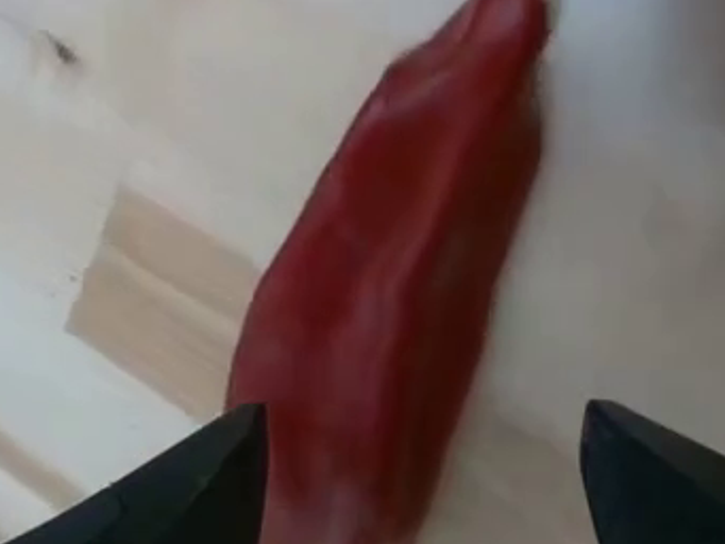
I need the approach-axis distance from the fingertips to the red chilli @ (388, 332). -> 1.1 centimetres
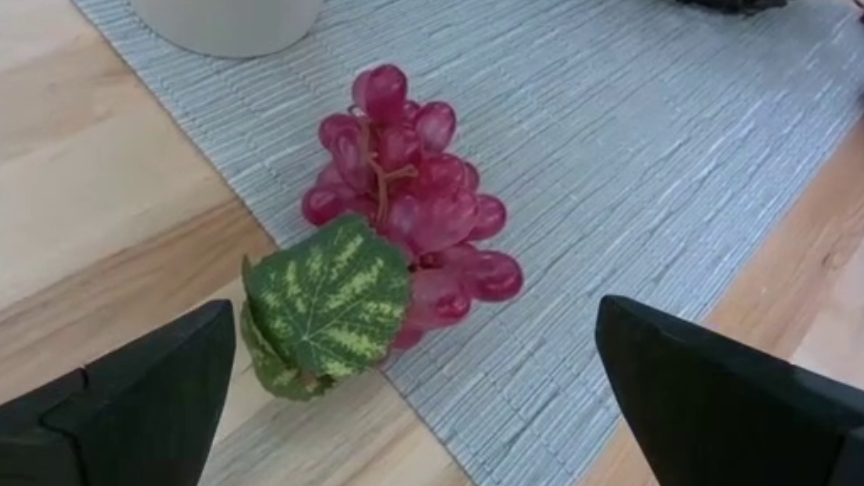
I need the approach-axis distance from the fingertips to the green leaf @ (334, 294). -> 4.3 centimetres
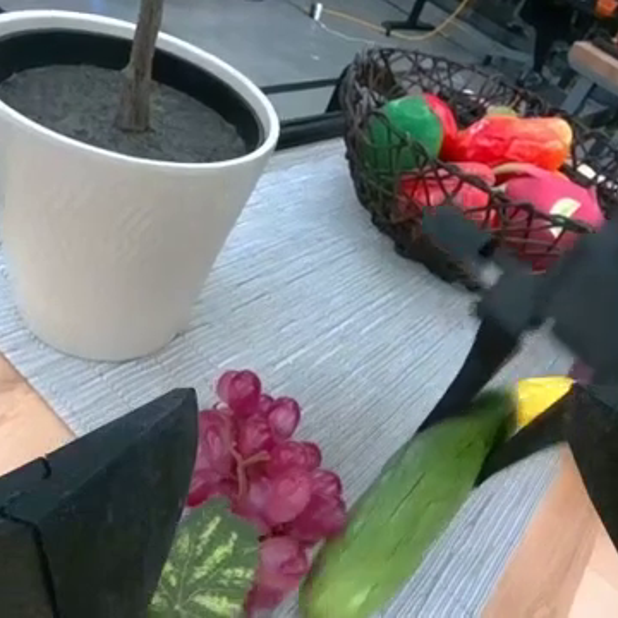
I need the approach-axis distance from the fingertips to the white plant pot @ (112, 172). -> 11.6 centimetres
